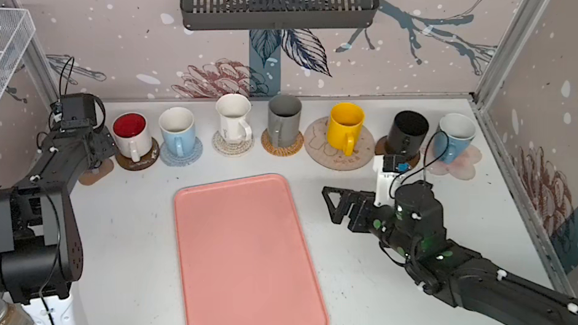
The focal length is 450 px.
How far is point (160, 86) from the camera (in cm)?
125.6
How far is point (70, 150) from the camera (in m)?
0.681
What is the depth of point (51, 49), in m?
1.151
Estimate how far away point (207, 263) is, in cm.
92.1
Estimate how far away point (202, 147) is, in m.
1.125
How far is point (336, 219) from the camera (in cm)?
78.1
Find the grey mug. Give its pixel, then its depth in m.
(284, 112), 1.055 m
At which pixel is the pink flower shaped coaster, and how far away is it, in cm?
(465, 168), 107.9 cm
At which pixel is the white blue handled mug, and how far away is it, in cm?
(454, 136), 101.8 cm
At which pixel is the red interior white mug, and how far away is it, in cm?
(132, 140), 104.3 cm
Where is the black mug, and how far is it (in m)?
(408, 131), 1.030 m
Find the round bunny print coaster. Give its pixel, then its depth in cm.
(316, 131), 115.2 cm
